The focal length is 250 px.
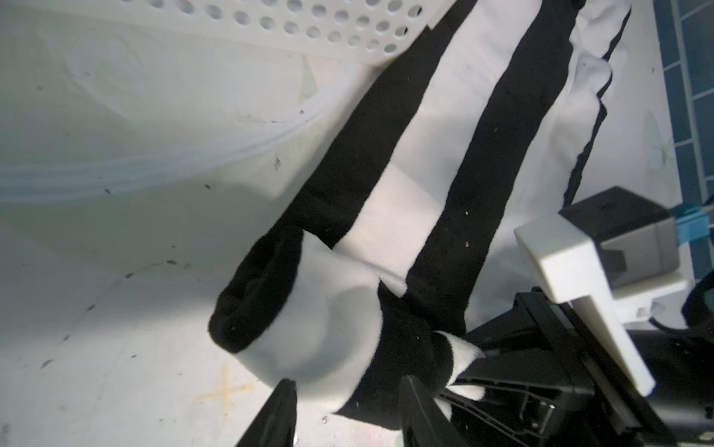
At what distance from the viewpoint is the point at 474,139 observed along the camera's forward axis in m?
0.223

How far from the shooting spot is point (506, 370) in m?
0.145

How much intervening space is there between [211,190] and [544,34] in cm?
35.2

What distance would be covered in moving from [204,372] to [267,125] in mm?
154

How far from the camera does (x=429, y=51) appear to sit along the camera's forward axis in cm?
20.1

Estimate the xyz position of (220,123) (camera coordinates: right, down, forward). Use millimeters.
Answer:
(-86, -67, 164)

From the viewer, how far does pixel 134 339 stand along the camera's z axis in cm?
14.2

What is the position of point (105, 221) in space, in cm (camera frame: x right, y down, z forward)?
(-13.9, -0.6, 14.1)

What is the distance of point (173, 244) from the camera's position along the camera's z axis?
151 millimetres

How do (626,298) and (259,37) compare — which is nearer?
(626,298)

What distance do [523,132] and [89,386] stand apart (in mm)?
370

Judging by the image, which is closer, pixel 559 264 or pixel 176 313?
pixel 559 264

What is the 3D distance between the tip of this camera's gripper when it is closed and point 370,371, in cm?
3.4

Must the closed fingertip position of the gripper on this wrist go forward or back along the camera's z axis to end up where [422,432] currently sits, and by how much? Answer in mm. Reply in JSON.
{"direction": "back", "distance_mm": 27}

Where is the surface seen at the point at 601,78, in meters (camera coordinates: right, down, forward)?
(0.325, -0.187, 0.323)

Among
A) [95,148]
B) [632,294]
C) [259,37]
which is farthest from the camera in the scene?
[259,37]

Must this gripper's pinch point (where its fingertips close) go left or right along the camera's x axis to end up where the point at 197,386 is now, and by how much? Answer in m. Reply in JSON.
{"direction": "left", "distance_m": 0.093}

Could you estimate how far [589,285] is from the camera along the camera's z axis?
0.099m

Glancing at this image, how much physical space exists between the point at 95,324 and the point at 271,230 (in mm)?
104

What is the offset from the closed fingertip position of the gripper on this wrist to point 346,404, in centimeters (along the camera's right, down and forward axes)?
(-0.2, 2.9, 2.7)

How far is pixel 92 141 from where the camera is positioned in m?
0.141

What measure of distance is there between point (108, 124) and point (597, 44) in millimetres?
529

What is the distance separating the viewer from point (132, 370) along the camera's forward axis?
0.461 feet

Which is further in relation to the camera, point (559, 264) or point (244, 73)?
point (244, 73)

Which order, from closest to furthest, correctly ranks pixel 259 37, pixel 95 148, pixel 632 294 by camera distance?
pixel 632 294, pixel 95 148, pixel 259 37

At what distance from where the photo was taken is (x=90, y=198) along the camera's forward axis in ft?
0.457

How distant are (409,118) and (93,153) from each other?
0.670 feet
